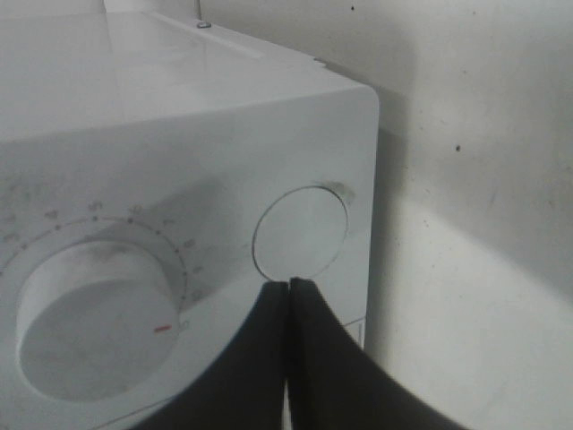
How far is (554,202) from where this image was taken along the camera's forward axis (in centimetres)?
11.1

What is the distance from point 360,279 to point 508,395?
0.057 metres

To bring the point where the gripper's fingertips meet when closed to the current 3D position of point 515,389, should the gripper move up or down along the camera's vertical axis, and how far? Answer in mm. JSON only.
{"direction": "down", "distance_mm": 26}

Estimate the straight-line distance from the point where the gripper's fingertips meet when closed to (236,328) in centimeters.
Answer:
3.3

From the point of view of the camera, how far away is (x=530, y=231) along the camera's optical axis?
119 mm

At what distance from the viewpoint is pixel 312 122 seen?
13.1 centimetres

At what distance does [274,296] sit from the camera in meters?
0.105

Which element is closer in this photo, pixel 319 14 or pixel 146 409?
pixel 146 409

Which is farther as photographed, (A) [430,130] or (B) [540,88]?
(A) [430,130]

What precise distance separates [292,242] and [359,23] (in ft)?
0.282

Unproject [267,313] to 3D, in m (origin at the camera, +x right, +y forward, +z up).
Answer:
(-0.004, 0.096, -0.025)

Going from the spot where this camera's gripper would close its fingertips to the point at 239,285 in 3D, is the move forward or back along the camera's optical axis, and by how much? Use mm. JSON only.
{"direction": "forward", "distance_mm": 20}

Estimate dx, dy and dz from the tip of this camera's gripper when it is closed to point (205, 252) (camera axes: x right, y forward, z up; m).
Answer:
(-0.024, 0.009, 0.016)

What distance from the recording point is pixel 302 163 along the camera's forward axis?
13.4 cm

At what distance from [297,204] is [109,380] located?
0.069m

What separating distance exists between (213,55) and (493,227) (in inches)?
4.83

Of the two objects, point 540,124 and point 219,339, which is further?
point 219,339

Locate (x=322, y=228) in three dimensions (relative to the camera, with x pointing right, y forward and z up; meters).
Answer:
(0.012, 0.146, -0.010)

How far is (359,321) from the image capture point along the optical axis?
0.174 meters

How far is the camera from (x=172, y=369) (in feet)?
0.462

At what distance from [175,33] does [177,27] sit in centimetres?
2.6

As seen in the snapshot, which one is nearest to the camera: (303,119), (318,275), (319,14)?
(303,119)

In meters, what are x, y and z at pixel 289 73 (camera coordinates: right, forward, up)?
(0.001, 0.149, 0.042)

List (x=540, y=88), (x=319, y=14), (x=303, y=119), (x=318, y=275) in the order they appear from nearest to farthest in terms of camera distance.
(x=540, y=88) → (x=303, y=119) → (x=318, y=275) → (x=319, y=14)

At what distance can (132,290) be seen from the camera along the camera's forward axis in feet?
0.347

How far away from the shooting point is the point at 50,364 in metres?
0.103
